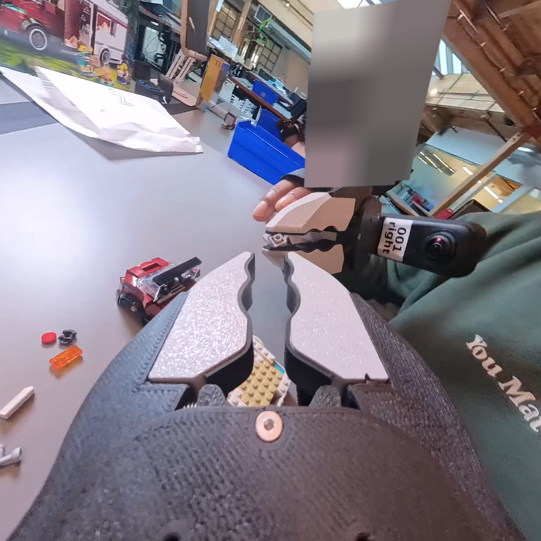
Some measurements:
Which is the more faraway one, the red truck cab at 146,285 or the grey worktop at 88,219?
The grey worktop is deeper.
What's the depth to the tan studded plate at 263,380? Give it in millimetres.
The depth is 208 millimetres.
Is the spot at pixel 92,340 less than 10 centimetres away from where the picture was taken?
No.
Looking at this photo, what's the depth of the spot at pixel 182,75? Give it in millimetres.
989 millimetres from the camera.
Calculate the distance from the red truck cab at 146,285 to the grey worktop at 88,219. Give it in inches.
Somewhere around 5.4 inches.
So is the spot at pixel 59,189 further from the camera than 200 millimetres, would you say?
Yes.
